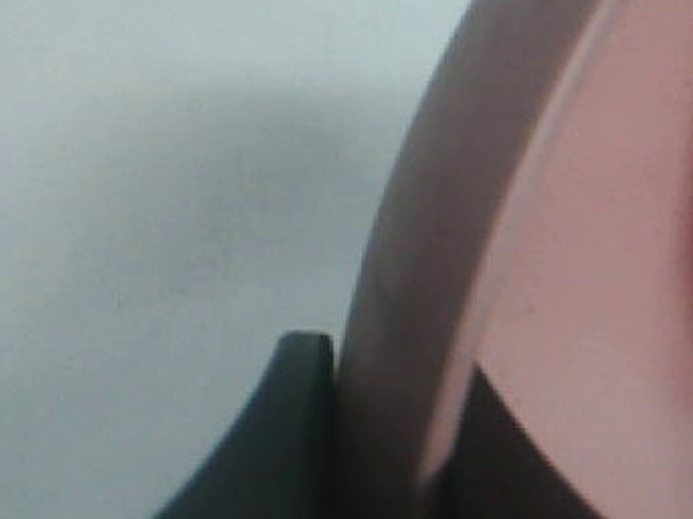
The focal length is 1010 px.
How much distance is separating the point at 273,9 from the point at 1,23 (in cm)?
9.6

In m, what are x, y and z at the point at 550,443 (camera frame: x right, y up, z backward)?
(0.028, -0.025, -0.140)

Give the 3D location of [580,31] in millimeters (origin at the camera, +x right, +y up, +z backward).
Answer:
(20, 19, -83)

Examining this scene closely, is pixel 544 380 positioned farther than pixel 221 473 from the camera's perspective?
Yes

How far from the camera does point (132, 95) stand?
0.303 metres

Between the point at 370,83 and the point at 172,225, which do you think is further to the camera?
the point at 370,83

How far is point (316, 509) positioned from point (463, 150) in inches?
1.35

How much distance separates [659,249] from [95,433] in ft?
0.683

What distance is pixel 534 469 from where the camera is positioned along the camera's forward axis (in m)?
0.090

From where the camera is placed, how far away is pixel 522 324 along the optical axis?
132 millimetres

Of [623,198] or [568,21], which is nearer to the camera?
[568,21]

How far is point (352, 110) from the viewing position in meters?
0.367

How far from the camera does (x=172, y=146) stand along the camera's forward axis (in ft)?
1.034

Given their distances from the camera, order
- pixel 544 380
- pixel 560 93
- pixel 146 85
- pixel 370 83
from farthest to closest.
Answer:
pixel 370 83, pixel 146 85, pixel 544 380, pixel 560 93

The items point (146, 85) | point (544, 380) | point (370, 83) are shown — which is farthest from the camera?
point (370, 83)

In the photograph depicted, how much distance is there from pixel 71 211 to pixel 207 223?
0.048 metres

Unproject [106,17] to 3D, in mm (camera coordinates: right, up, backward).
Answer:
(-71, 71, -293)

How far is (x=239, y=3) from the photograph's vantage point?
1.067ft

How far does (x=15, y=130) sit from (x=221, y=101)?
7.0 centimetres

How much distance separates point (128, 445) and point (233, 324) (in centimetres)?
5.0

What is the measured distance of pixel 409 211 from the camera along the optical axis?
9.4 cm

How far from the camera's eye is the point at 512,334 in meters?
0.130

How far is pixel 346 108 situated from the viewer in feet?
1.198
